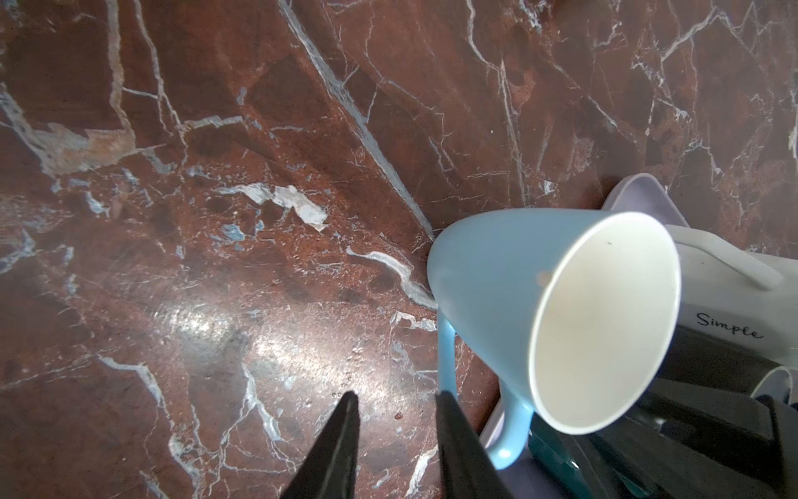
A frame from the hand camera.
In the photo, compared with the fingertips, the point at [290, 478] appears lower.
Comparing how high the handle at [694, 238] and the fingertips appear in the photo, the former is higher.
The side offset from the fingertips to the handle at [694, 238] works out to 0.23 metres right.
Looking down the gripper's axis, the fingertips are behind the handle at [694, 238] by 0.13 metres.
